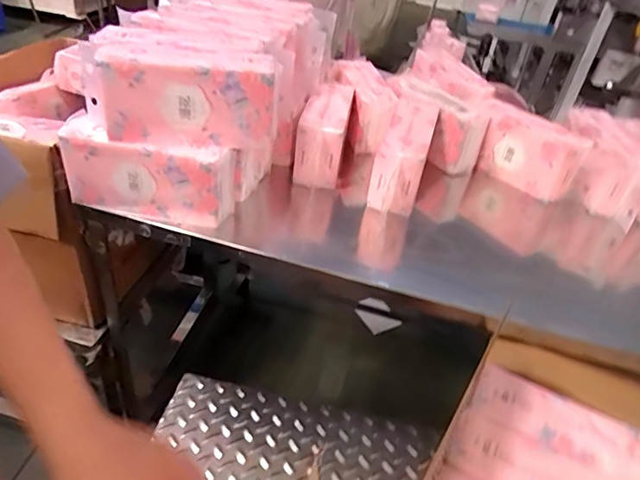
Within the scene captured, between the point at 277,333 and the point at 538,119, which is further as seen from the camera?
the point at 277,333

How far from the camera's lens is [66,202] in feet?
2.685

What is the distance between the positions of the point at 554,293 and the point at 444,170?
0.337m

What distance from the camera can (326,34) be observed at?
0.932 meters

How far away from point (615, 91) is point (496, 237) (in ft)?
5.677

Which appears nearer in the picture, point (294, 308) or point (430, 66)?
point (430, 66)

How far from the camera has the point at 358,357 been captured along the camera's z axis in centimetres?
175.8

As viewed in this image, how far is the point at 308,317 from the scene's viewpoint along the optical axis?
181.4cm

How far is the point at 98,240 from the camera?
86.0 cm

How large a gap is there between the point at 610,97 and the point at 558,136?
184.8 centimetres

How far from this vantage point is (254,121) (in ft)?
2.425

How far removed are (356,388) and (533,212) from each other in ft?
3.210

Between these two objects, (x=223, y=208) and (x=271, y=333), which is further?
(x=271, y=333)

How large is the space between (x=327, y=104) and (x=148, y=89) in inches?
15.53

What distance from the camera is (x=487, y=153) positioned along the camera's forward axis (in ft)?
3.402

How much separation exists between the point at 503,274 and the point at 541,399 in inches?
17.28

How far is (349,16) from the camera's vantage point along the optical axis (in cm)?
201.2

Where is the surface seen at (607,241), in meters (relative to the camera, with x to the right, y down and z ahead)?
(0.568, 0.003, 0.949)

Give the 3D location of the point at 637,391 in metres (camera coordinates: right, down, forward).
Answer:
(0.435, 0.208, 0.658)

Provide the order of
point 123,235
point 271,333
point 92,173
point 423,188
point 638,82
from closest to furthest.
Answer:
point 92,173 → point 123,235 → point 423,188 → point 271,333 → point 638,82

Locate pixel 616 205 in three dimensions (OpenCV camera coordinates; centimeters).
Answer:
(56.4, -6.5, 91.5)

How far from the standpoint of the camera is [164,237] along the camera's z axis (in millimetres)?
801

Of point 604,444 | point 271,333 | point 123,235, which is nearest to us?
point 604,444
